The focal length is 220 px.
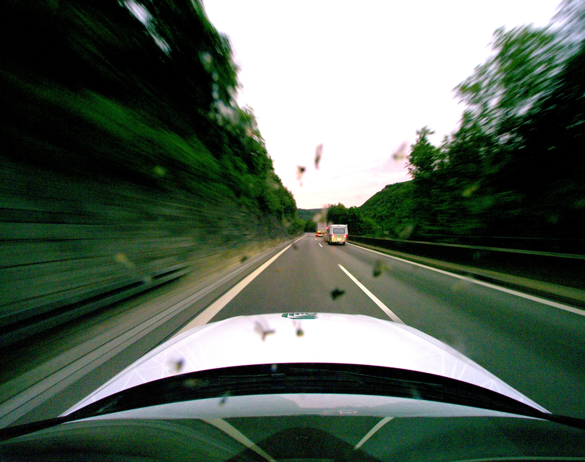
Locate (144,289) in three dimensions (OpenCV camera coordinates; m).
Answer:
(-2.95, 1.16, 4.26)

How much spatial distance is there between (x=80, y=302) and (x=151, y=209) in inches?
125

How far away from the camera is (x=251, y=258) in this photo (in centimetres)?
1238

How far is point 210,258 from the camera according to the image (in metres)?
7.82

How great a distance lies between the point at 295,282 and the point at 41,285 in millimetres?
4981

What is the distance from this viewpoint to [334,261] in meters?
11.1

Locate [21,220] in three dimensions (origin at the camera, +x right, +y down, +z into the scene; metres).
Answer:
(-3.65, -0.12, 2.91)

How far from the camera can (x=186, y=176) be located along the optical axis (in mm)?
8513

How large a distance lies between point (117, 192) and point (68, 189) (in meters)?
1.10

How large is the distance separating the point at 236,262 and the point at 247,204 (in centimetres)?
747

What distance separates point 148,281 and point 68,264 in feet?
4.63

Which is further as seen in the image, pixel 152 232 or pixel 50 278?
pixel 152 232

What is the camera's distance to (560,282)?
5.25 metres

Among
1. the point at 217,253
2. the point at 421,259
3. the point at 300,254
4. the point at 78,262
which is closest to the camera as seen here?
the point at 78,262

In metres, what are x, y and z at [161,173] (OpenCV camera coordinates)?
(-4.14, -1.71, 6.71)

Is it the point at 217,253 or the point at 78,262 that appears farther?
the point at 217,253

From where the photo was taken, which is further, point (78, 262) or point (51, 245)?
point (78, 262)

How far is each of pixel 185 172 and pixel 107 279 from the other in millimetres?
5876

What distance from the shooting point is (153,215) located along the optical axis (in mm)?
5660

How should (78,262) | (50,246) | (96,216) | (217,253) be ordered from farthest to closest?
(217,253)
(96,216)
(78,262)
(50,246)

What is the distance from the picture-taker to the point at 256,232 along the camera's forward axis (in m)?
16.4

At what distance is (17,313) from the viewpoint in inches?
98.3

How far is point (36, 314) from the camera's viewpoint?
2470mm
